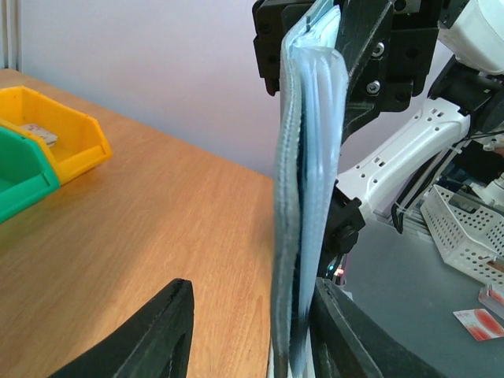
remaining fingertip advance to the green bin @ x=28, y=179?
(a) 0.147 meters
(b) 0.307 meters
b
